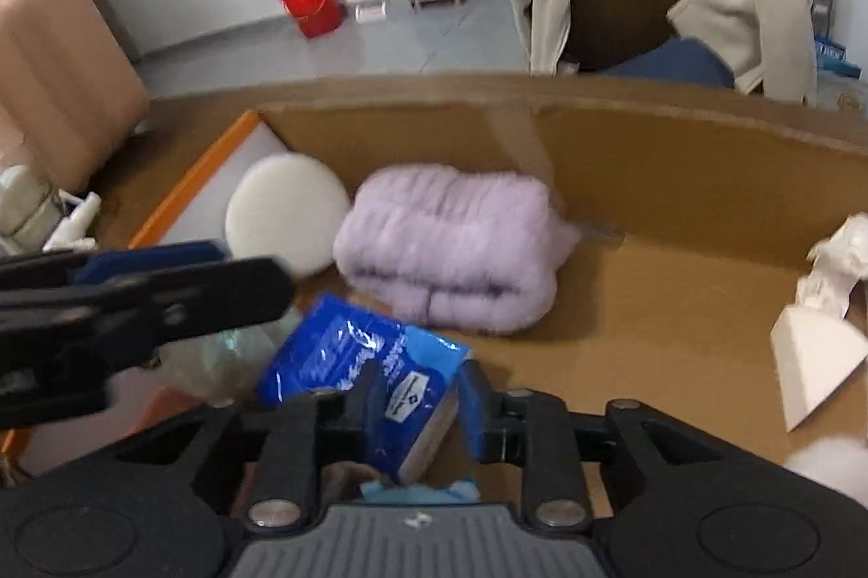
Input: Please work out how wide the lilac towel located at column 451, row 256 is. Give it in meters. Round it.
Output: It measures about 0.07m.
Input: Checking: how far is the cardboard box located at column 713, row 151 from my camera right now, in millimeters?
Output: I'd estimate 157mm.
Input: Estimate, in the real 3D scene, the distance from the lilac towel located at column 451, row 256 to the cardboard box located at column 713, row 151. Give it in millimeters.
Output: It's about 110mm.
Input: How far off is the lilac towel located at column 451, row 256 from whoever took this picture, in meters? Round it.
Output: About 0.19m.
